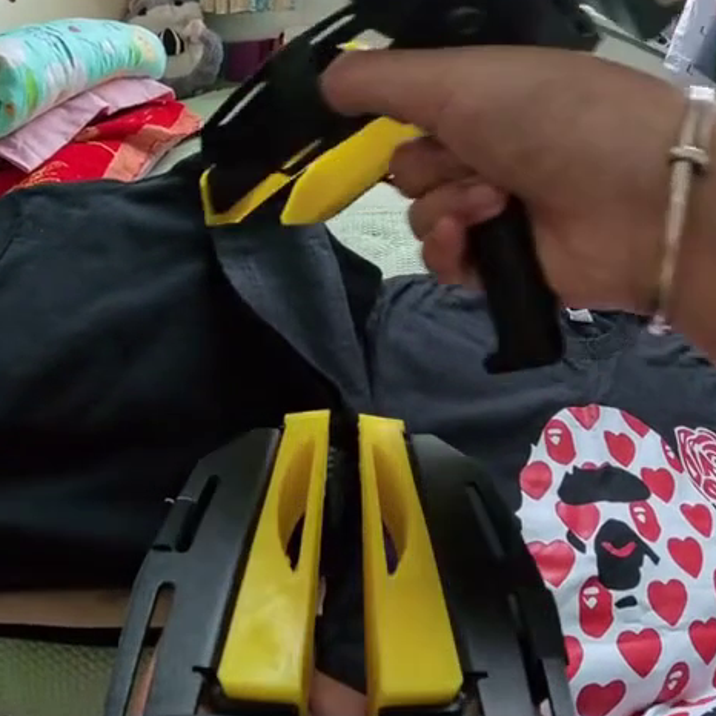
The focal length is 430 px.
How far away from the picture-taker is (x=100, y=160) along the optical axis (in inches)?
27.79

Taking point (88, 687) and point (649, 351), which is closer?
point (88, 687)

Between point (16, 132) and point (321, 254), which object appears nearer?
point (321, 254)

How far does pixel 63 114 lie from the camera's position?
66.3 cm

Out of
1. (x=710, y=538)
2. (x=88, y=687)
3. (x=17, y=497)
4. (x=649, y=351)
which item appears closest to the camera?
(x=17, y=497)

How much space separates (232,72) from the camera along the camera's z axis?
1.569 m

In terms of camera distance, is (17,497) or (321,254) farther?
(321,254)

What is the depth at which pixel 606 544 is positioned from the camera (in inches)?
13.60

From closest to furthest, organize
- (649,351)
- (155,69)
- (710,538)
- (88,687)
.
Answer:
(88,687) → (710,538) → (649,351) → (155,69)

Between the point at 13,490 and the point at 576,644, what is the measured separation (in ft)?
1.439

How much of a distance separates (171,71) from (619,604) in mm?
1825

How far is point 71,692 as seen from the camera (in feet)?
0.759

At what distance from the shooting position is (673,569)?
12.91 inches

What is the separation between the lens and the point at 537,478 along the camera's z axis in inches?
15.83

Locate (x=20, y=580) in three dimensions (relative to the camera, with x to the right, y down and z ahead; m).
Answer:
(-0.209, 0.126, 0.191)

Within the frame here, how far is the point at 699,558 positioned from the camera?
336mm

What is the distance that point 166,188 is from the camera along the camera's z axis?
1.268 feet

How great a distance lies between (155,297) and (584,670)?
463 mm

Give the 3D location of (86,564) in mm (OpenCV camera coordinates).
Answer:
(-163, 116, 206)

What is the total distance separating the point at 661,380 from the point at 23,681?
0.811 m

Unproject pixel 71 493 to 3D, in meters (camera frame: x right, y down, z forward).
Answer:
(-0.172, 0.074, 0.215)

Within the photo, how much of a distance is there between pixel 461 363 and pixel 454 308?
102mm

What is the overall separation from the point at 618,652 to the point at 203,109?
1.669 meters
